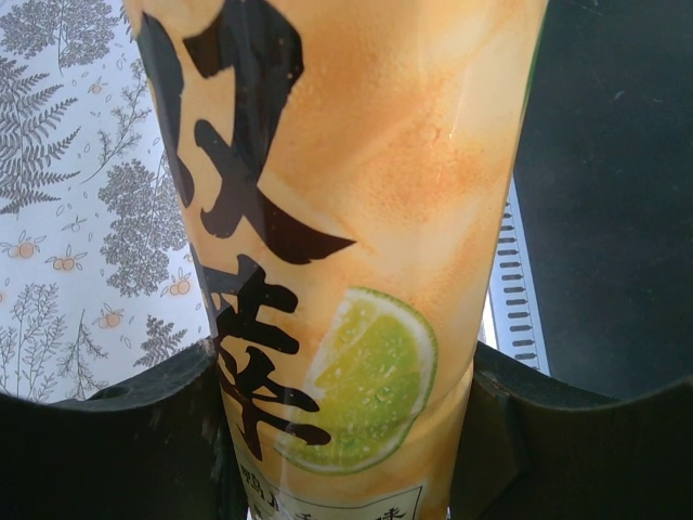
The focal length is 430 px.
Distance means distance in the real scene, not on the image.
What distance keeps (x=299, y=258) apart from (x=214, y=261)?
18 mm

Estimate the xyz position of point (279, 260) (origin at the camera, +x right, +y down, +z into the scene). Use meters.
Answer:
(-0.009, 0.000, 0.063)

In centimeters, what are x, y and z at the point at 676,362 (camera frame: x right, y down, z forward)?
(28.4, 8.6, 35.7)

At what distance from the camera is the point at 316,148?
0.055m

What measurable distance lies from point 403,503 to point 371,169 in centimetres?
7.2

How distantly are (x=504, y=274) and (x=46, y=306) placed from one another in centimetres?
37.9

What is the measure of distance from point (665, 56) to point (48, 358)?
635 mm

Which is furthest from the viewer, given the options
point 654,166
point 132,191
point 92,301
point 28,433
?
point 654,166

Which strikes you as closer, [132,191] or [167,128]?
[167,128]

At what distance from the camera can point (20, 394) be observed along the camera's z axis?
31.9 cm

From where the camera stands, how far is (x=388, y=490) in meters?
0.085

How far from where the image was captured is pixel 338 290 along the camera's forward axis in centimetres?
6.4

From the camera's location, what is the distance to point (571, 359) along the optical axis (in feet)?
1.155

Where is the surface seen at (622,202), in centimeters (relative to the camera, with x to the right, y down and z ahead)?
(25.9, -5.4, 38.8)

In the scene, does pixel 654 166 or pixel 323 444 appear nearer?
pixel 323 444

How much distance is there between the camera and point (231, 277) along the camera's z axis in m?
0.070

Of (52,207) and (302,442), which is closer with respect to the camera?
(302,442)

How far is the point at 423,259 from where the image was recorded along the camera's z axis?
6.4 centimetres

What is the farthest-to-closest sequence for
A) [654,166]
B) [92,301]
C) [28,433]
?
[654,166]
[92,301]
[28,433]

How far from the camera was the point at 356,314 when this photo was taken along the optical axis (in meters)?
0.066

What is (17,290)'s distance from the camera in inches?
13.29

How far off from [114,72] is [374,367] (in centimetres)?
43.0

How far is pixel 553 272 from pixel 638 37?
0.276m
